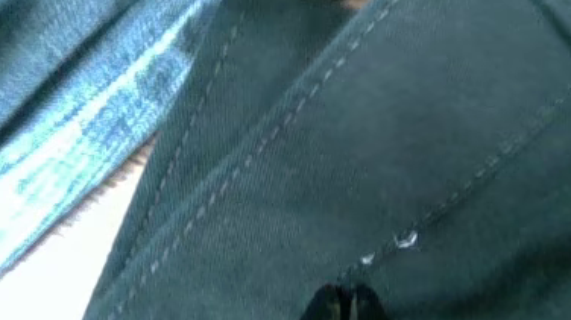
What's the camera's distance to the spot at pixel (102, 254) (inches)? 4.9 in.
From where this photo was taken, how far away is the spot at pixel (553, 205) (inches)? 4.9 in.
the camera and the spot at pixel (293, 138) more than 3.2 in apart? Yes.
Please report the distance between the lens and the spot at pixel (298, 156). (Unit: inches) 4.7 in.
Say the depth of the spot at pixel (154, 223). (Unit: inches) 4.7 in.
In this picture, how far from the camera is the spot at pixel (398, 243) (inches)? 4.8 in.
